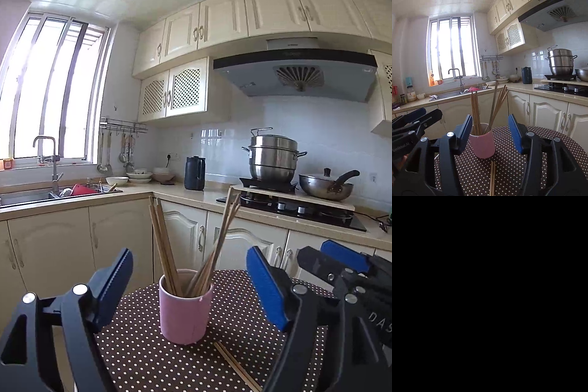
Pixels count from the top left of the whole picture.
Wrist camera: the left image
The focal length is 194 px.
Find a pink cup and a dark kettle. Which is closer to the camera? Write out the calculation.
Pink cup: pixel (183, 307), depth ≈ 23.9 cm
Dark kettle: pixel (194, 173), depth ≈ 129.9 cm
Compare the depths: 23.9 < 129.9
Closer: pink cup
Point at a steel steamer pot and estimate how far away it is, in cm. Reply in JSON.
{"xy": [273, 159], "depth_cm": 91.9}
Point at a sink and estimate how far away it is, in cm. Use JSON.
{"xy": [30, 196], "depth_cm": 94.7}
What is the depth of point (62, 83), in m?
1.077
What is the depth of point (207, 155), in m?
1.605
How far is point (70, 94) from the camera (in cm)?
116.8
